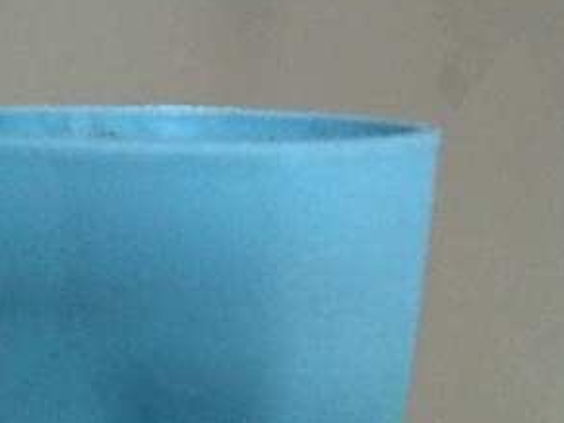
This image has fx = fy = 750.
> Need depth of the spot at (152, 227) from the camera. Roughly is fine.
77 mm.
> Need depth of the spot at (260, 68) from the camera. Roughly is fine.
414 mm.
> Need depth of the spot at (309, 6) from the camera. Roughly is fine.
403 mm.
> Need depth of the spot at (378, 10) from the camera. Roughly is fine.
409 mm.
